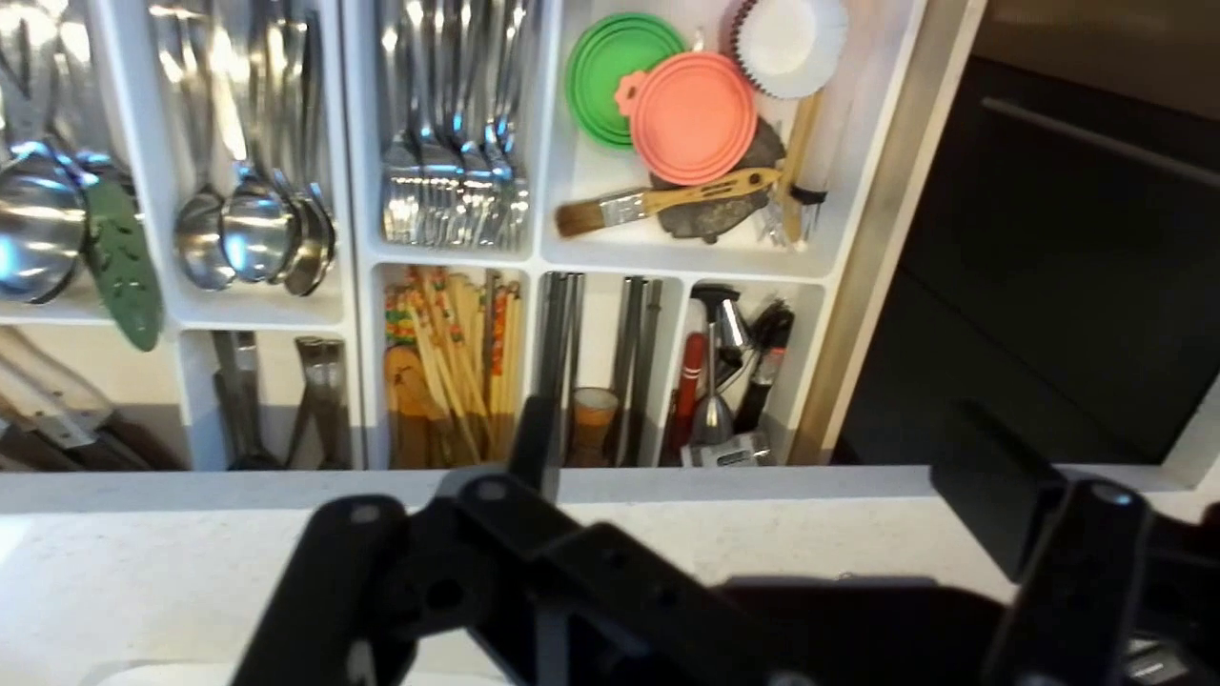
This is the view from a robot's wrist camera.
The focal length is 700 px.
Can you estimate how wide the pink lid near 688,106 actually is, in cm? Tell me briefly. Close to 9.1 centimetres.
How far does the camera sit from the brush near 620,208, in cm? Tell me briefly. Somewhere near 53.1 centimetres.
